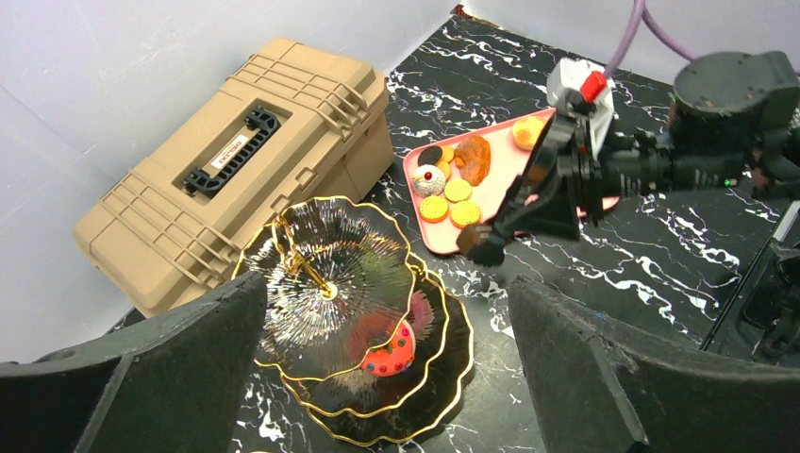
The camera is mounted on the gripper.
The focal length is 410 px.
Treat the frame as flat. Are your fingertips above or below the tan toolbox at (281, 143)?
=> below
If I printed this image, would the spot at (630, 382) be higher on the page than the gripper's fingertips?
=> no
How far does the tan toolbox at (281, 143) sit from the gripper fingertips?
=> 16.4 inches
